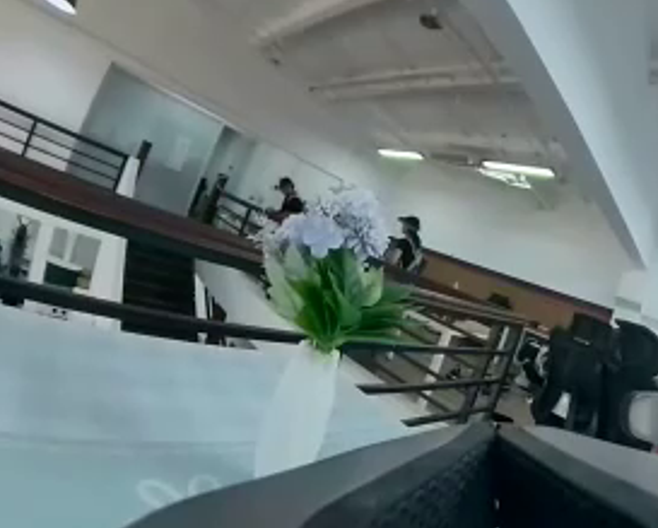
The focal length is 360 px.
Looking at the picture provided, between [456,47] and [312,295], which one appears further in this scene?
[456,47]

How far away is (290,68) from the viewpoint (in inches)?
229.75

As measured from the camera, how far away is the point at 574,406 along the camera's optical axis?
174.8cm

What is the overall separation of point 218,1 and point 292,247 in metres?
6.008

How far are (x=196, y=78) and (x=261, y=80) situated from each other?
3.269 feet

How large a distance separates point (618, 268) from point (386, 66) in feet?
14.127

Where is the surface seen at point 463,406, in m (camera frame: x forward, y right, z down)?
(2.065, 0.764, 0.892)

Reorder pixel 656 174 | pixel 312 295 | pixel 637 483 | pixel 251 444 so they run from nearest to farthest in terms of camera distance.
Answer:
pixel 637 483, pixel 312 295, pixel 251 444, pixel 656 174

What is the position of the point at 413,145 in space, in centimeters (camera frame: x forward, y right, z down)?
(600.3, 133.4, -202.6)

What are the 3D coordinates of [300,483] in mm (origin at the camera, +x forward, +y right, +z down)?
(81, -10, 49)

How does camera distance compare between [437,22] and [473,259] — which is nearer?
[437,22]

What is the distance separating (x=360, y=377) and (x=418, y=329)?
58.9 cm

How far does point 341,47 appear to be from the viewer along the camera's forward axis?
15.432 ft

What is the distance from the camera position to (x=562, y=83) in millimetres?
1440

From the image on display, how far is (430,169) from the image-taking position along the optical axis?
6053 mm

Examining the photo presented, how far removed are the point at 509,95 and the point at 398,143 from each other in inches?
108.81

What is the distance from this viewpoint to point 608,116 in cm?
181.7

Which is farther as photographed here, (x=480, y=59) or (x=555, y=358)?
(x=480, y=59)

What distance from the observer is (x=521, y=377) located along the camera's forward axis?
12.325ft

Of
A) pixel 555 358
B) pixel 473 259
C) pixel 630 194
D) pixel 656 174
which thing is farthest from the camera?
pixel 473 259

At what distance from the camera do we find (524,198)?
5.022 m

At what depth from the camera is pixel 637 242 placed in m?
3.003

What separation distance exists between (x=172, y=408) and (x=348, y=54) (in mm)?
5248
